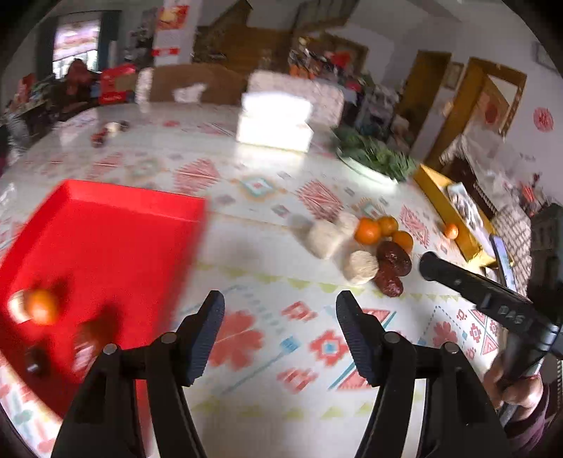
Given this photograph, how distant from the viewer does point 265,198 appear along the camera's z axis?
27.9 centimetres

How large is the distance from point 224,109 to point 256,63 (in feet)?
10.625

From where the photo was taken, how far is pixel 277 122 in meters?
0.360

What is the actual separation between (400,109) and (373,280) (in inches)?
157.26

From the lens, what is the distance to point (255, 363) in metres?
0.142

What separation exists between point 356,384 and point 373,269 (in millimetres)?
113

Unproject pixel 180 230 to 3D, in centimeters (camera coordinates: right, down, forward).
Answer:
(-10.4, -0.7, 20.7)

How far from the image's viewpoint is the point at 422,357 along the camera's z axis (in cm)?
5.9

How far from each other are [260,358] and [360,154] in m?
0.395

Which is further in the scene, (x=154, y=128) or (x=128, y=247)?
(x=154, y=128)

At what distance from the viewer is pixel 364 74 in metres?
3.361

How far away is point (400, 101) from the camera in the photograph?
111.34 inches

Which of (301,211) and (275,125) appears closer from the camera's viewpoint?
(301,211)

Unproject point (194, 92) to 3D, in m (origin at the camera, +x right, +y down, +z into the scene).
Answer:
(-0.347, -0.580, 0.680)

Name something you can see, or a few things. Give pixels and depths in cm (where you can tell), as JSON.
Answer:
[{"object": "worktop", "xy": [267, 253], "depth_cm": 21.8}, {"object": "small orange", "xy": [41, 306]}, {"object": "red tray", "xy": [116, 225], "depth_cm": 18.9}, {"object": "yellow box", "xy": [442, 208], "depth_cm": 38.1}]

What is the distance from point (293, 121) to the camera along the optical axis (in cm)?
37.4

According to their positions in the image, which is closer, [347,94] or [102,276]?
[102,276]

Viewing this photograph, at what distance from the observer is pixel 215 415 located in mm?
107
